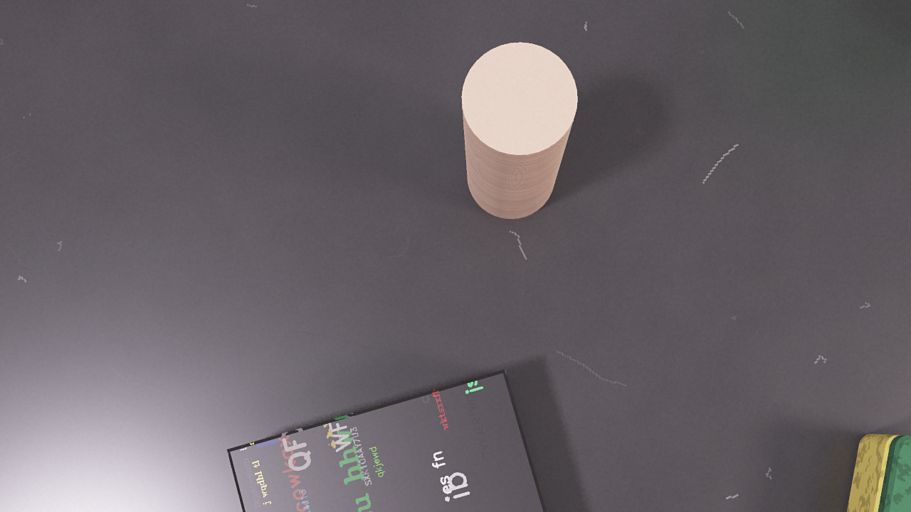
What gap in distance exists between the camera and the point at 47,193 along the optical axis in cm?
33.2

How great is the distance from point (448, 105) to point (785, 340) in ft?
0.360

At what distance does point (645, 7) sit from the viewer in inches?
13.17

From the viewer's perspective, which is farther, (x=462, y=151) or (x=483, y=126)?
(x=462, y=151)

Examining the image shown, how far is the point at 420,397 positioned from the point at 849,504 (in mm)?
115

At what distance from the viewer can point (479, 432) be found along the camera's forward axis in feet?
0.958

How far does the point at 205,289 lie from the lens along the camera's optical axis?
327 millimetres

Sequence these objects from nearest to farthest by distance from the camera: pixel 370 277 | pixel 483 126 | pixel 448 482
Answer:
1. pixel 483 126
2. pixel 448 482
3. pixel 370 277

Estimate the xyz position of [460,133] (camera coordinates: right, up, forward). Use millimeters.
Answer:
(1, 33, 331)

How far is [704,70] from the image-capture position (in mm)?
332

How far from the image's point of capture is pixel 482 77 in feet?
0.823

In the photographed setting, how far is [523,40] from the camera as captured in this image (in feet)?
1.096

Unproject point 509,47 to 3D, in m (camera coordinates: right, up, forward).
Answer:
(0.011, 0.043, 0.251)

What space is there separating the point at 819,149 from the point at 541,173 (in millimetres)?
96

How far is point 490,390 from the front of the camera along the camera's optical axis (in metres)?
0.293

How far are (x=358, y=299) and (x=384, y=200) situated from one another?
0.091 feet

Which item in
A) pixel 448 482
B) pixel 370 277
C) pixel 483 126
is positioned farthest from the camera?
pixel 370 277

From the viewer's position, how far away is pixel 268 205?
0.330 m

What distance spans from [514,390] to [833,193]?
3.94 inches

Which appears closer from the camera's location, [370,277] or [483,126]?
[483,126]

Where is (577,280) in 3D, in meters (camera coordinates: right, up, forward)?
(0.032, -0.007, 0.325)
